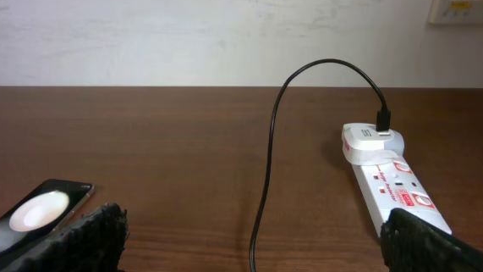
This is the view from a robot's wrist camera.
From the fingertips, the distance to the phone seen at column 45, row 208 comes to 33.0 cm.
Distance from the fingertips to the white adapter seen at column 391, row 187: 26.5 cm.
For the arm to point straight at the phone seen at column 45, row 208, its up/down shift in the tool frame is 15.1 cm down.
